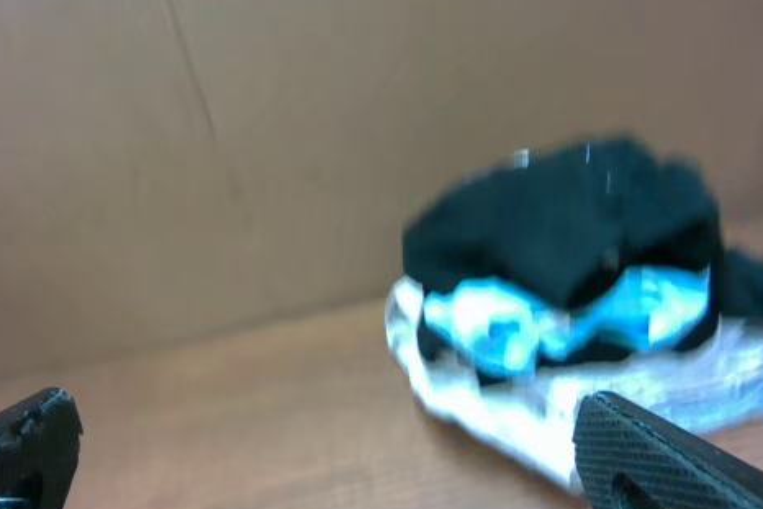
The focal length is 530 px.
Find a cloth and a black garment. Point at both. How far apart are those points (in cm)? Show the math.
Cloth: pixel (492, 321), depth ~ 38.0 cm
Black garment: pixel (595, 211), depth ~ 38.7 cm
Difference in the image plane ~ 11.1 cm
Depth difference = 38.7 - 38.0 = 0.7 cm
Straight-line distance = sqrt(difference in the image plane**2 + depth difference**2) = sqrt(11.1**2 + 0.7**2) = 11.1 cm
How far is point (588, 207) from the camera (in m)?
0.391
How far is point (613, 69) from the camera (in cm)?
55.7
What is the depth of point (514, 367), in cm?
37.6
